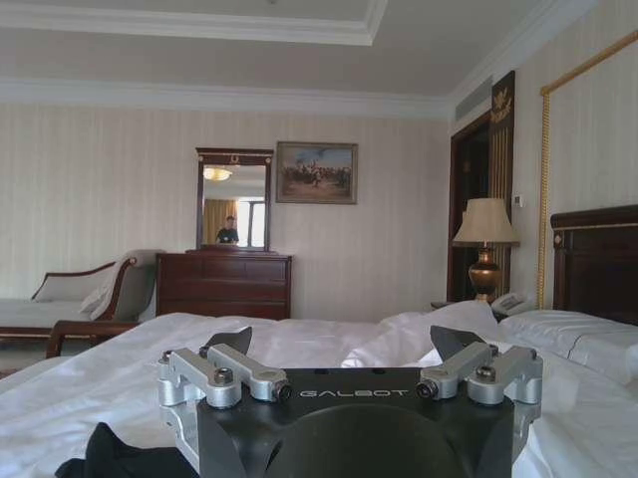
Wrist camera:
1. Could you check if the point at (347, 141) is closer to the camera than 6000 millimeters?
Yes
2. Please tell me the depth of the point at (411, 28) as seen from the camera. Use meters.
2.713 meters
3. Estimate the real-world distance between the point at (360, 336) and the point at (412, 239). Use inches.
98.6 inches
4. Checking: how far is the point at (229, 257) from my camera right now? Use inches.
132.9 inches
